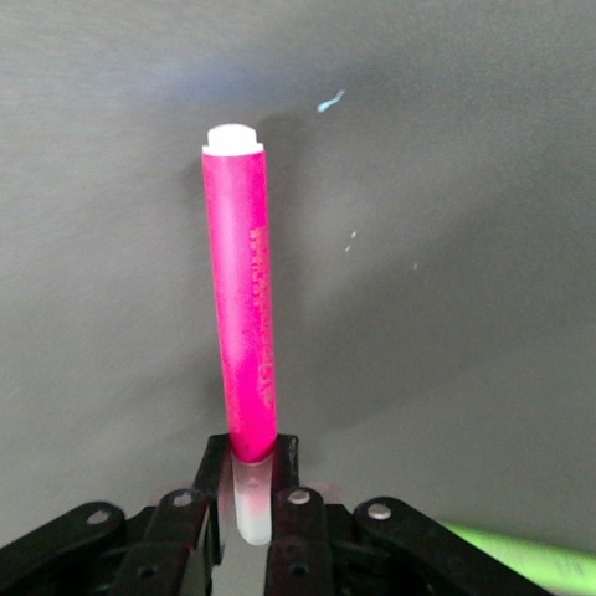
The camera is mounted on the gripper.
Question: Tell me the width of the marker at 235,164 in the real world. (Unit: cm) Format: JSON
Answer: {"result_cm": 1.5}

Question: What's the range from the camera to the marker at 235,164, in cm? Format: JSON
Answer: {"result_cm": 11.0}

